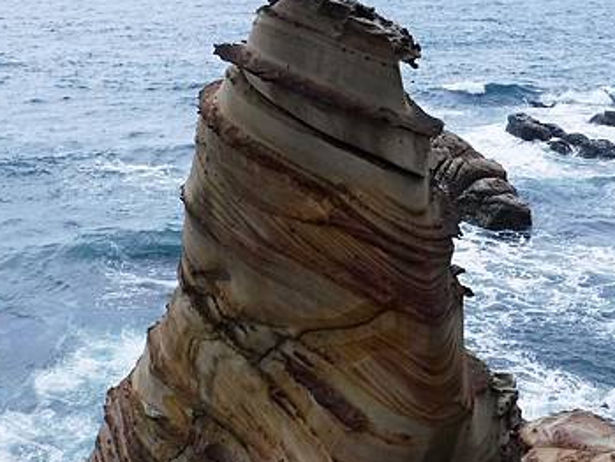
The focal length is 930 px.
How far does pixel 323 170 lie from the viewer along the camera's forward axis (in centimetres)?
647

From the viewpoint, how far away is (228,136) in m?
6.77

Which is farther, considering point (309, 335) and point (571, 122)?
point (571, 122)

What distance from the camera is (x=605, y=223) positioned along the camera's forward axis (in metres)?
23.7

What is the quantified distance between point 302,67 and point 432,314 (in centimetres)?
197

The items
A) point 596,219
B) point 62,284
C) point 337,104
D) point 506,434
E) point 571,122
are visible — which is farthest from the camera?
point 571,122

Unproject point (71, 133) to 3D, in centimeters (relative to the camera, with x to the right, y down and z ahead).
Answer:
(-923, -382, 3684)

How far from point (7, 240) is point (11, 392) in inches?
347

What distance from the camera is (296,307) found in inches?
263

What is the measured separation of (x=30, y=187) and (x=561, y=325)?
57.6ft

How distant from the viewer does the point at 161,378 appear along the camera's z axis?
24.3 feet

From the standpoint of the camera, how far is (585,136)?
33380mm

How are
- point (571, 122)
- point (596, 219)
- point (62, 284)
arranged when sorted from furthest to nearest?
point (571, 122) → point (596, 219) → point (62, 284)

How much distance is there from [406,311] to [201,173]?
1903mm

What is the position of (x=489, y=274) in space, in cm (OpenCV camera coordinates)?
(387, 92, 1971)

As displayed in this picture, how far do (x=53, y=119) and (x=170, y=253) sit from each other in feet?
65.7

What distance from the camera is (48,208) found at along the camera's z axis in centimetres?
2586

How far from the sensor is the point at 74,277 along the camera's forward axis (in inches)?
802

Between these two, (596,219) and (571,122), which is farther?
(571,122)

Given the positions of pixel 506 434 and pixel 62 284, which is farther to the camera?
pixel 62 284

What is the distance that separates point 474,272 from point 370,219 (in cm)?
1366

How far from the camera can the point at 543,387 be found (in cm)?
1475

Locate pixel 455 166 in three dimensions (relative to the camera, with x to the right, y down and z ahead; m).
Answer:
(3.86, -1.68, 24.20)
